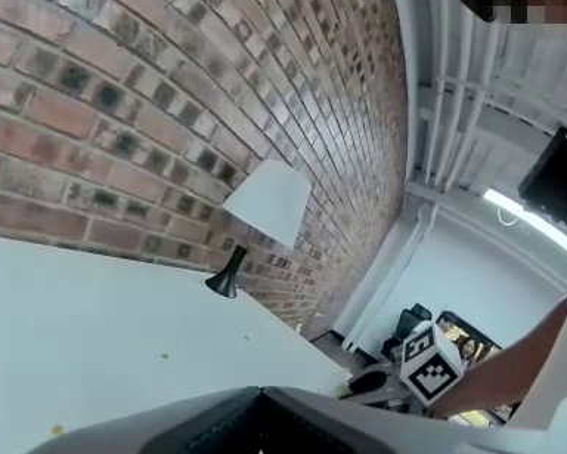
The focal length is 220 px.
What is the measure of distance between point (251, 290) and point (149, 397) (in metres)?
0.785

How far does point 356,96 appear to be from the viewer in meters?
0.983

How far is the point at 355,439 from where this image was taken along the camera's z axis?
0.048 m

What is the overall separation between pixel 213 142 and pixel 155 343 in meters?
0.462

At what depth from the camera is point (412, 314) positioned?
8.531ft

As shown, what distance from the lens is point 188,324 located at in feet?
1.085

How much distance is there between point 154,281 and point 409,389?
49.0cm

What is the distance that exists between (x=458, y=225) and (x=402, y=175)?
4.718ft

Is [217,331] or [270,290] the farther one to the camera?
[270,290]

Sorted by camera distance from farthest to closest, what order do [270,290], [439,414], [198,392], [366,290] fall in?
[366,290], [270,290], [439,414], [198,392]

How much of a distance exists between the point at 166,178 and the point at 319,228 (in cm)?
89.9

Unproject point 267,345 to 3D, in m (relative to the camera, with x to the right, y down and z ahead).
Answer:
(-0.028, 0.242, 0.416)

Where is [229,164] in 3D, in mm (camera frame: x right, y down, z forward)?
(-141, -170, 594)

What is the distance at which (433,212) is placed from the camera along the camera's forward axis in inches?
110.11

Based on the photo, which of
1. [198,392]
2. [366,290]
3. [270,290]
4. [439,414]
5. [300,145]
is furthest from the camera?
[366,290]

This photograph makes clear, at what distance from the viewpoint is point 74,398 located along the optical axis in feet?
0.342

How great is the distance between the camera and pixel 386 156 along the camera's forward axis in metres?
1.668

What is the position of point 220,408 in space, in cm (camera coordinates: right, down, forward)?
(-2.3, 7.0, 6.7)

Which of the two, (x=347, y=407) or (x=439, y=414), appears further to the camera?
(x=439, y=414)

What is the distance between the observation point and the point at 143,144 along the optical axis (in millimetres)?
395

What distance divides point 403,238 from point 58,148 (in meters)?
3.726

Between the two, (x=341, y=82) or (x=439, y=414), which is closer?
(x=439, y=414)

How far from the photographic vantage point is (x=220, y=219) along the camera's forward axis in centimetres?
64.2
